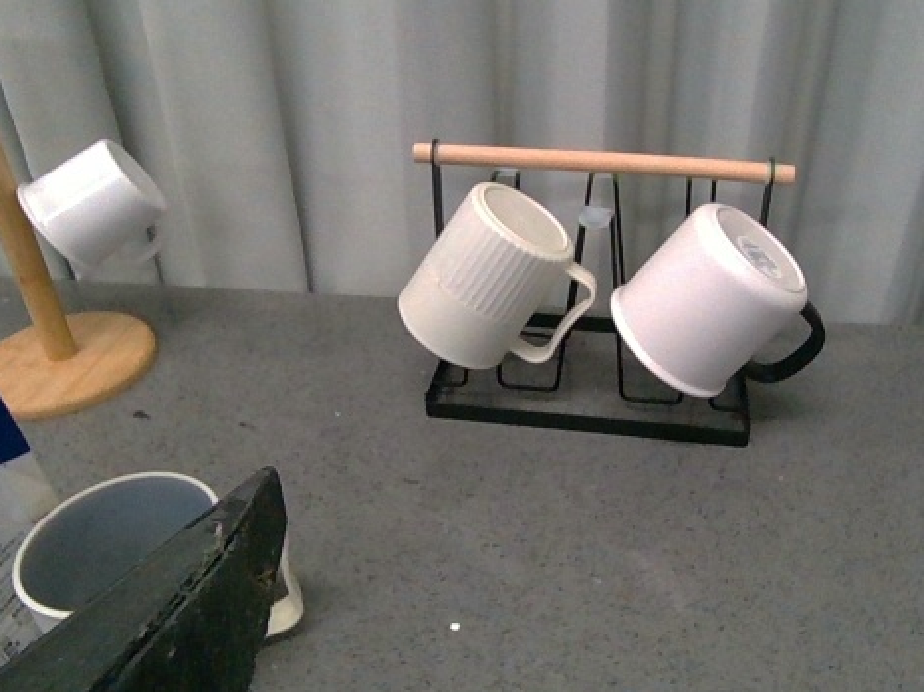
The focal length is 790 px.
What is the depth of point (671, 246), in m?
0.48
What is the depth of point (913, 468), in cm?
51.5
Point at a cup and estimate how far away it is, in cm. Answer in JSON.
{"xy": [498, 260], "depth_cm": 47.2}
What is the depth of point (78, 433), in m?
0.55
